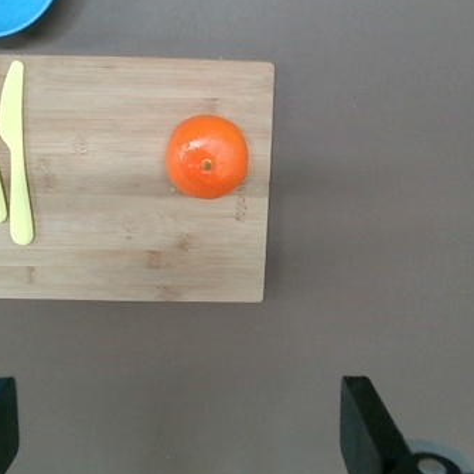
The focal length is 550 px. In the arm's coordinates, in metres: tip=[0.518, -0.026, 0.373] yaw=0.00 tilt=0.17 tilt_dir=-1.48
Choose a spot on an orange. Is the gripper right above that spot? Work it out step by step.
Orange: at (205, 147)
Where the gripper would land: (197, 163)
Gap right in the image ≈ 0.008 m
Gap up in the image ≈ 0.012 m
Image right, in the arm's axes = (cos(yaw), sin(yaw)) = (cos(0.00), sin(0.00)) = (1.000, 0.000)
Image up, in the arm's axes = (-sin(yaw), cos(yaw)) = (0.000, 1.000)
Move = gap right × image right + gap up × image up = 0.008 × (1.000, 0.000) + 0.012 × (0.000, 1.000) = (0.008, 0.012) m
Target = tip + move = (0.518, -0.026) + (0.008, 0.012) = (0.526, -0.014) m
Distance to move = √(0.008² + 0.012²) = 0.014 m
Lined up (within 0.02 m)? 0.014 < 0.02, so yes
